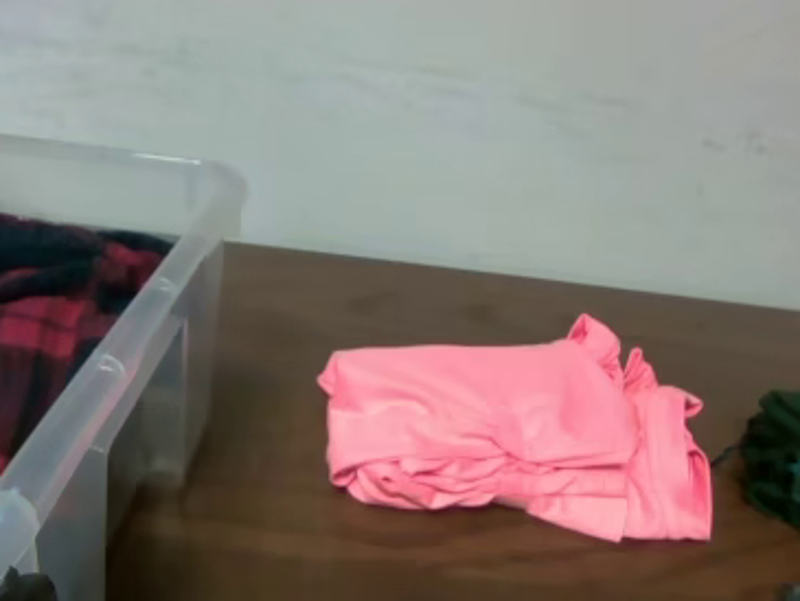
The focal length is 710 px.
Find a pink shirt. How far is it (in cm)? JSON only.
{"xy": [544, 431], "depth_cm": 35.7}
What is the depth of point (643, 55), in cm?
53.6
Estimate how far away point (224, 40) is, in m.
0.524
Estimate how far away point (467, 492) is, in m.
0.347
